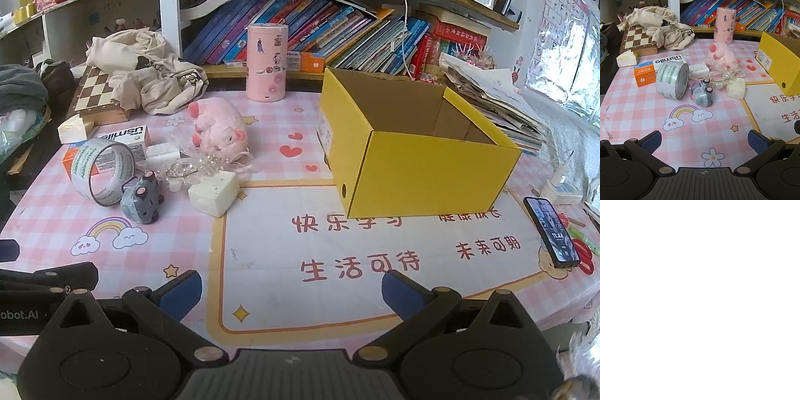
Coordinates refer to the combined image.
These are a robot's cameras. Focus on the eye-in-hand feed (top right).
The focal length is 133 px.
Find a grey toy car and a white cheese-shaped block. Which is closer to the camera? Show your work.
Grey toy car: pixel (702, 94), depth ~ 26.9 cm
White cheese-shaped block: pixel (736, 88), depth ~ 30.2 cm
Compare the depths: 26.9 < 30.2
Closer: grey toy car
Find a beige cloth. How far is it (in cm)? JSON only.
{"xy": [662, 28], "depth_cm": 41.4}
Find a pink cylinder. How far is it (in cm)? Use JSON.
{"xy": [724, 25], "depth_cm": 48.8}
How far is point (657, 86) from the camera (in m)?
0.26
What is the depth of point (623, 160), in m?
0.06
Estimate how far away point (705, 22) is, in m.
0.60
